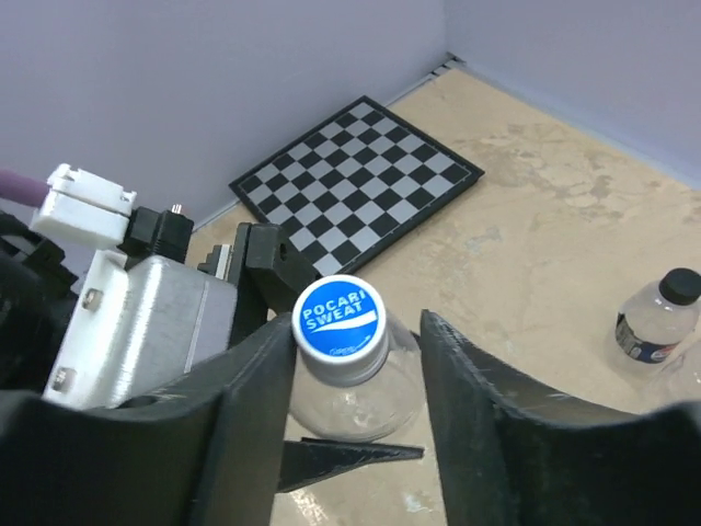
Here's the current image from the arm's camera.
Say the depth of the spot at pixel <364, 439>. Roughly is fine.
189 mm.
From the camera, how far is the spot at pixel <329, 336>? Roughly is fine.
126 mm.
From where this photo was taken, how far away is the spot at pixel <278, 452>? Roughly is fine.
118 mm.
If you stretched a string from the spot at pixel <278, 452> straight to the spot at pixel <14, 372>, how long would it be? Roughly is fine.
108 mm.
Please verify whether the lens is less than 420 mm from the spot at pixel <628, 261>.
No.
distance the spot at pixel <628, 261> and the spot at pixel <378, 84>
Roughly is fine.
563 mm.
Distance from camera to the spot at pixel <491, 365>: does it exceed 50 mm?
Yes.
